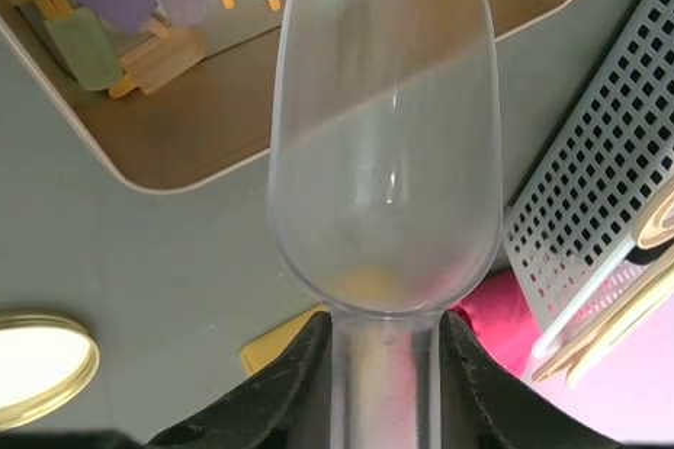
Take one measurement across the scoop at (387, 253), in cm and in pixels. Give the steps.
Actual span ≈ 5.3 cm
Opposite edges: (282, 253), (494, 253)
Span in the image = 494 - 282 = 212 px
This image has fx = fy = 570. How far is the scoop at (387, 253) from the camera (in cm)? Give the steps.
Distance = focal length × actual span / span in the image = 570 × 5.3 / 212 = 14.2 cm
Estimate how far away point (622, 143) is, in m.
0.347
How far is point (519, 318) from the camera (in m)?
0.526
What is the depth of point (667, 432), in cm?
63.3
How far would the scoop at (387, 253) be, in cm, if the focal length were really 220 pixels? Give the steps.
Distance = focal length × actual span / span in the image = 220 × 5.3 / 212 = 5.5 cm
